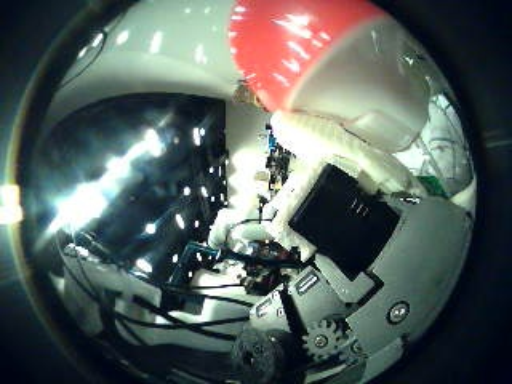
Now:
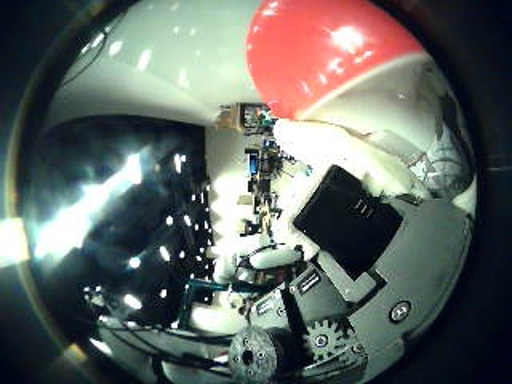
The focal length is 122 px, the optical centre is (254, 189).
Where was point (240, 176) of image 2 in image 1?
[259, 152]
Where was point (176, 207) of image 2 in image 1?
[194, 179]
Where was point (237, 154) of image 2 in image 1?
[258, 129]
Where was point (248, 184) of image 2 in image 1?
[267, 160]
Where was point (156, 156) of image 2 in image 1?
[174, 129]
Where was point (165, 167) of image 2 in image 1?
[184, 140]
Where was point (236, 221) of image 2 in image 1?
[251, 196]
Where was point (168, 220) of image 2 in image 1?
[186, 190]
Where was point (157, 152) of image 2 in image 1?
[176, 126]
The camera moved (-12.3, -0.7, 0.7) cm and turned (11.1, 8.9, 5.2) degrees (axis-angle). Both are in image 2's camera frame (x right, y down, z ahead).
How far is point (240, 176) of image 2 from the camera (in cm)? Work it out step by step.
Match in image 1: (259, 152)
Lens distortion: small
Corrected for the turn = (259, 152) rotated by (-11.1, -8.9, -5.2) degrees = (238, 177)
Shift in x = 238 − 240 = -2 px, too small to triangulate
Estimated depth ≈ 596.8 cm
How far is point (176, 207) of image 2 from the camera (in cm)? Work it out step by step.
Match in image 1: (194, 179)
Lens distortion: too large to triangulate
Estimated depth ≈ 406.2 cm
